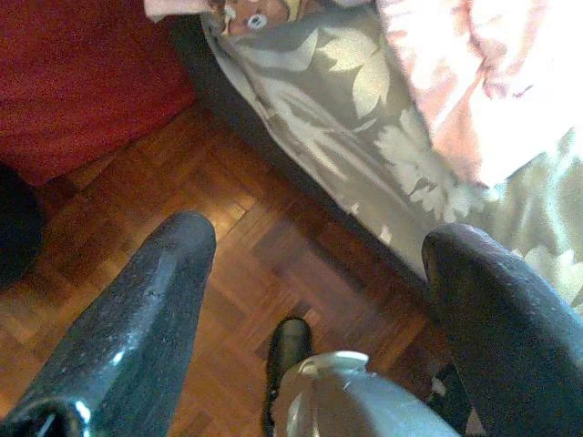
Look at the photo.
Prompt: Checking: how far is pixel [22, 175] from the wooden floor at [263, 254]?
Response: 0.398 m

Prompt: Distance of pixel [542, 272] relative to pixel [235, 184]?
Response: 0.493 m

Prompt: From the camera's point of view, is pixel [324, 282] more than 0.4 m away?
Response: yep

